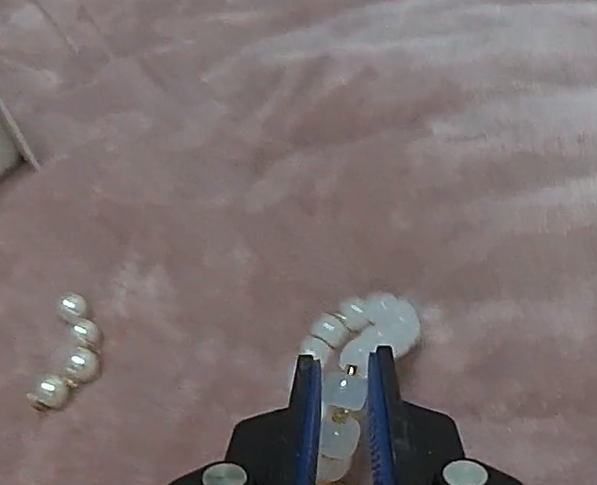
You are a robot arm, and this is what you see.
- point (82, 57) depth value: 14.3 in.
- depth of point (211, 54): 12.4 in.
- point (243, 140) z distance from camera: 10.0 in.
- point (232, 284) depth value: 8.0 in.
- point (129, 294) / point (534, 187) distance: 6.3 in.
- sensor-to-point (258, 269) distance: 8.1 in.
- depth at point (534, 187): 7.5 in.
- depth at point (129, 294): 8.3 in.
